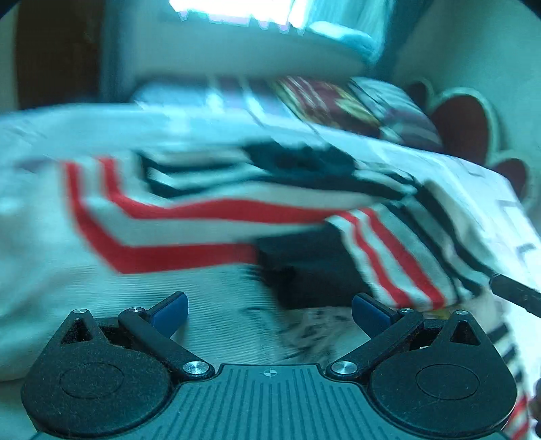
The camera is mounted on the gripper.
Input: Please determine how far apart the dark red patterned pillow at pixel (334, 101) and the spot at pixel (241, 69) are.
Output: 71.7 cm
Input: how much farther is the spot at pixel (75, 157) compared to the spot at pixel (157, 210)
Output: 3.2 cm
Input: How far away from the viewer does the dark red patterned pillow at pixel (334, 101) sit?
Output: 120.3 cm
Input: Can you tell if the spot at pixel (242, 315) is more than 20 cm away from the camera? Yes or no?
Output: no
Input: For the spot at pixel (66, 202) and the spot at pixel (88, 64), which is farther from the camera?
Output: the spot at pixel (88, 64)
